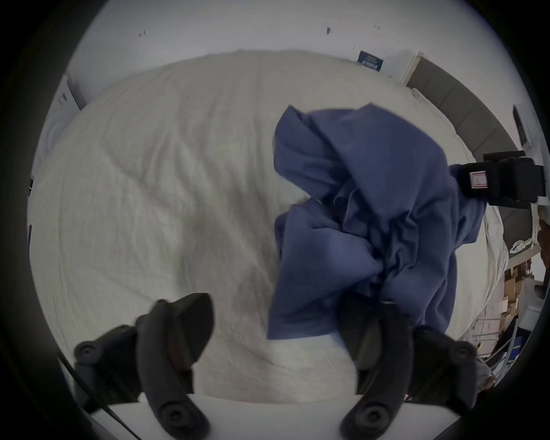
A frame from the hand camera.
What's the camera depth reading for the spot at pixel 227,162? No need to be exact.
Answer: 17 centimetres
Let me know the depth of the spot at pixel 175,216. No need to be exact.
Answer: 14 centimetres
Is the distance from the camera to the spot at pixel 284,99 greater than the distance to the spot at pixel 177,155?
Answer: Yep
